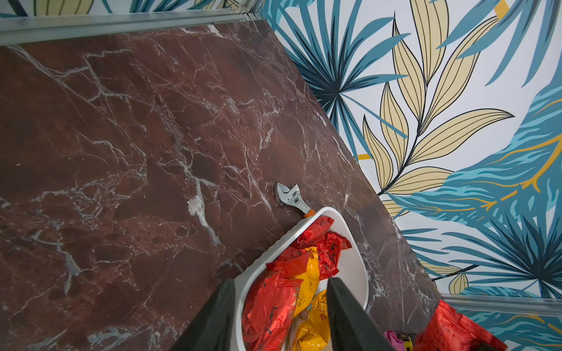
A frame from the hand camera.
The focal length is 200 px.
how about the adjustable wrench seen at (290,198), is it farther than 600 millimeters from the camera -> No.
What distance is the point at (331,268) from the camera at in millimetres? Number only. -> 348
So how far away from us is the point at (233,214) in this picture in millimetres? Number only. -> 284
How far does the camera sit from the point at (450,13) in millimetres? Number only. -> 396
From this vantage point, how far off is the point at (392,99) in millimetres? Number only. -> 516
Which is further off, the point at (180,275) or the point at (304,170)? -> point at (304,170)
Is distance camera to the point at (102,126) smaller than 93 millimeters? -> No.
